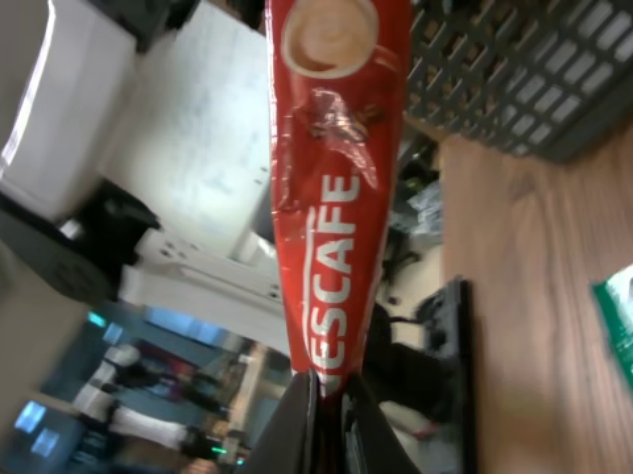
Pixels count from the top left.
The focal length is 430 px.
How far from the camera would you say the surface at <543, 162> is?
The depth is 0.499 m.
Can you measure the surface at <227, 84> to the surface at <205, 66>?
Roughly 0.165 m in a straight line.
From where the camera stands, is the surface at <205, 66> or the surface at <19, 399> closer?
The surface at <205, 66> is in front.
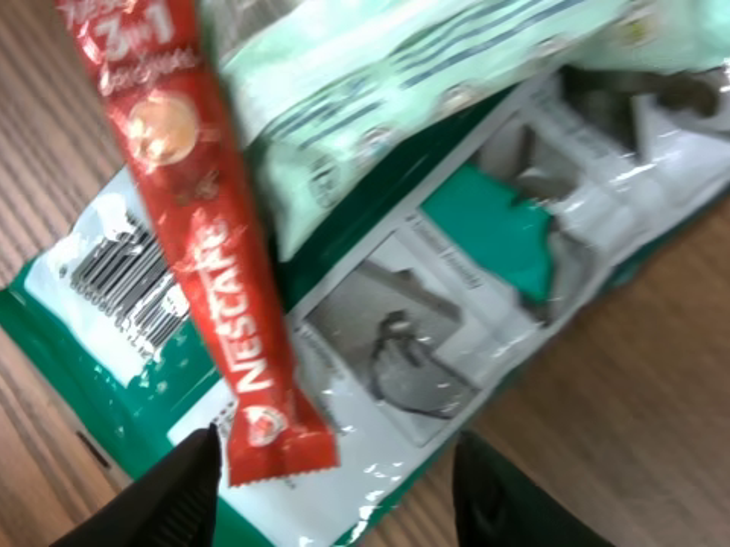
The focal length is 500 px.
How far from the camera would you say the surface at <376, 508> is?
The depth is 0.147 m.
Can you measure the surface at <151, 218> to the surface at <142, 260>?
Roughly 0.030 m in a straight line.
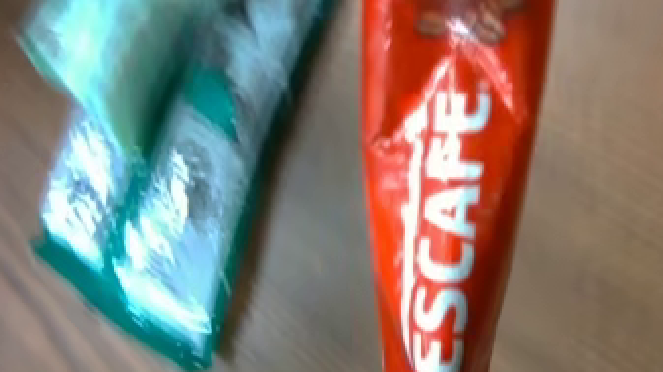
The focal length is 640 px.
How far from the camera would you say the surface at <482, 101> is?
The depth is 0.068 m.
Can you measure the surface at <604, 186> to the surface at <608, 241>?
Roughly 0.020 m in a straight line.
